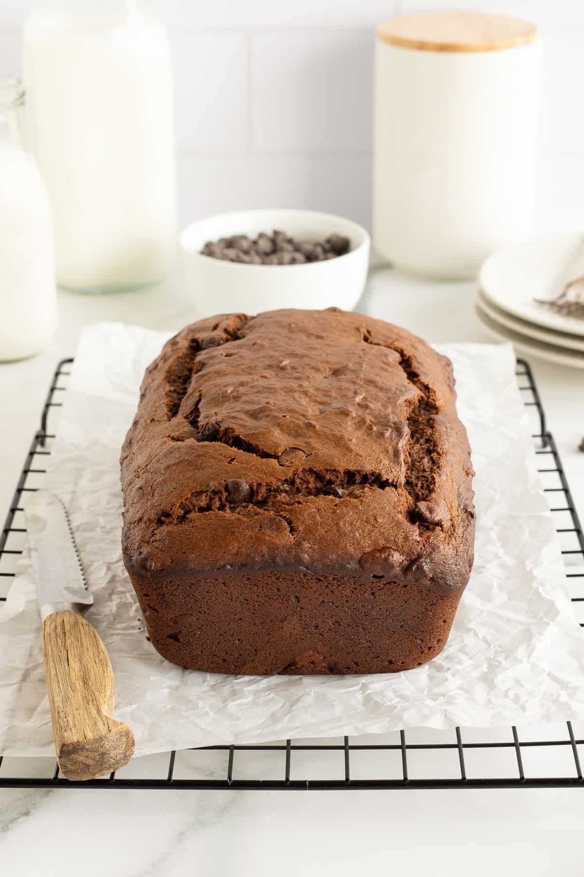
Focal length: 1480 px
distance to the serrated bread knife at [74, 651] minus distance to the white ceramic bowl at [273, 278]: -219 mm
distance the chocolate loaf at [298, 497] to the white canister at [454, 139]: 341 mm
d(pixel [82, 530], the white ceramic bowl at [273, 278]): 206 mm
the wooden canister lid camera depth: 871 mm
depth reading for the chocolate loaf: 622 mm
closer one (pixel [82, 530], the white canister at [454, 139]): Pixel [82, 530]
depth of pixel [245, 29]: 926 mm
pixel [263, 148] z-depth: 966 mm
